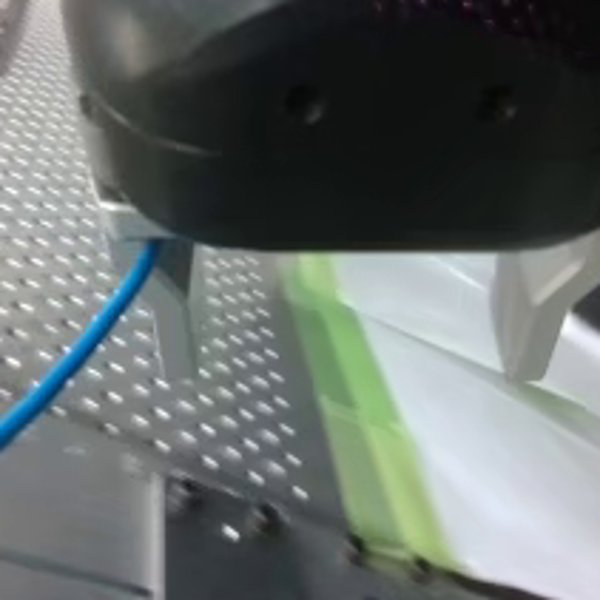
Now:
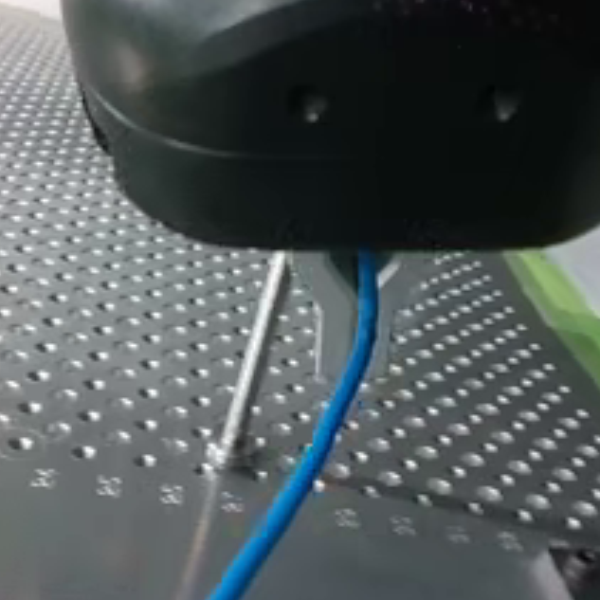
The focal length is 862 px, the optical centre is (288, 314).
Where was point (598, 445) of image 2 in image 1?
[276, 405]
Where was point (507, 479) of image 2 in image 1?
[162, 413]
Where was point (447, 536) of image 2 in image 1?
[64, 447]
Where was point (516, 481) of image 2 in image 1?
[170, 417]
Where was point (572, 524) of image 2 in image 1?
[209, 464]
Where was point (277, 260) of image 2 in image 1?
out of view
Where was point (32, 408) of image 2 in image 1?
out of view
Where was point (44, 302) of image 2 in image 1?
out of view
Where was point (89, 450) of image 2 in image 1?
out of view
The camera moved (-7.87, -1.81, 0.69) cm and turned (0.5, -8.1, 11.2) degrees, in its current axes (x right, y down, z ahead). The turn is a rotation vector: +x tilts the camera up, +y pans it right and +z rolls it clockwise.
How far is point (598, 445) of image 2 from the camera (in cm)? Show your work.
In image 1: (276, 405)
Lens distortion: small
With the camera's turn undone = (276, 405) rotated by (-0.5, 8.1, -11.2) degrees = (417, 402)
Parallax in x = 417 - 598 = -181 px
Pixels from centre = 417 - 288 = 129 px
Depth = (focal length * move right - pixels from centre * move ahead) / parallax = (862 * (-7.87) - 129 * 0.69) / (-181) = (-6783.94 - 89.01) / (-181) = -6872.95 / (-181) = 38.0 cm
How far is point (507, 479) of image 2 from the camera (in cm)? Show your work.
In image 1: (162, 413)
Lens distortion: small
With the camera's turn undone = (162, 413) rotated by (-0.5, 8.1, -11.2) degrees = (306, 430)
Parallax in x = 306 - 507 = -201 px
Pixels from centre = 306 - 288 = 18 px
Depth = (focal length * move right - pixels from centre * move ahead) / parallax = (862 * (-7.87) - 18 * 0.69) / (-201) = (-6783.94 - 12.42) / (-201) = -6796.36 / (-201) = 33.8 cm
